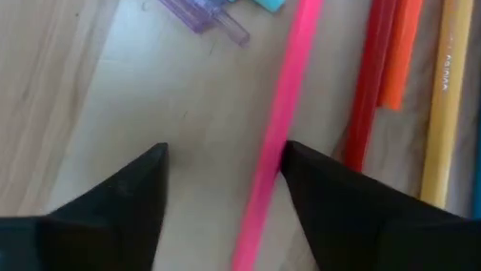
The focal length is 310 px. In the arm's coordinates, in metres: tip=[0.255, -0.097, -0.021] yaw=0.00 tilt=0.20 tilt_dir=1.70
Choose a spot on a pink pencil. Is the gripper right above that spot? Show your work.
Pink pencil: at (285, 99)
Going straight down, the gripper lands at: (225, 155)
Gap right in the picture ≈ 0.017 m
Gap up in the picture ≈ 0.022 m
Picture right, in the arm's axes = (cos(yaw), sin(yaw)) = (cos(0.00), sin(0.00)) = (1.000, 0.000)
Picture up, in the arm's axes = (-sin(yaw), cos(yaw)) = (0.000, 1.000)
Move = gap right × picture right + gap up × picture up = 0.017 × (1.000, 0.000) + 0.022 × (0.000, 1.000) = (0.017, 0.022) m
New position = tip + move = (0.255, -0.097) + (0.017, 0.022) = (0.272, -0.075) m
Length of the move = √(0.017² + 0.022²) = 0.028 m
Lined up (within 0.02 m)? 0.028 ≥ 0.02, so no
